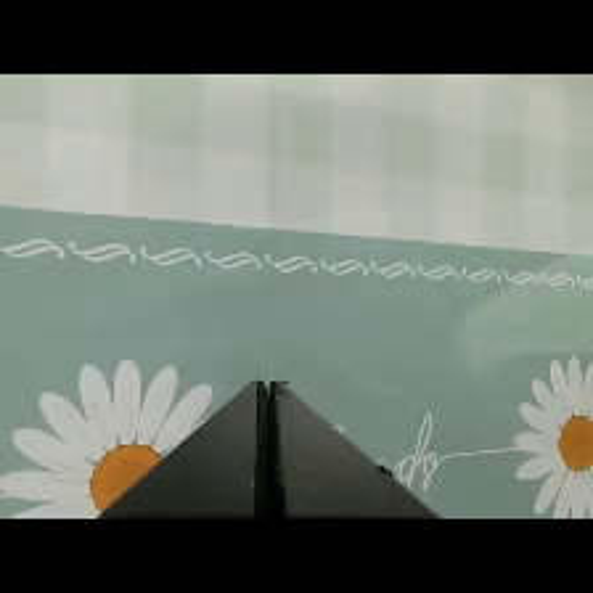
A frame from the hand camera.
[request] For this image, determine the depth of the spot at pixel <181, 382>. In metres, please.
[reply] About 0.323 metres from the camera.
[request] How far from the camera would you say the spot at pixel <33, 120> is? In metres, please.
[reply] Somewhere near 0.302 metres.
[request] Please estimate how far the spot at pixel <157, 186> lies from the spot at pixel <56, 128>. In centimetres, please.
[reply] approx 5.5 centimetres
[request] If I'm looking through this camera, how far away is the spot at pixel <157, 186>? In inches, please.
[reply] Approximately 12.8 inches.
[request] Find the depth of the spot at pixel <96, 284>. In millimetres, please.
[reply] About 310 millimetres.
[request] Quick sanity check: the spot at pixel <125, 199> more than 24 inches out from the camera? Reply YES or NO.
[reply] NO
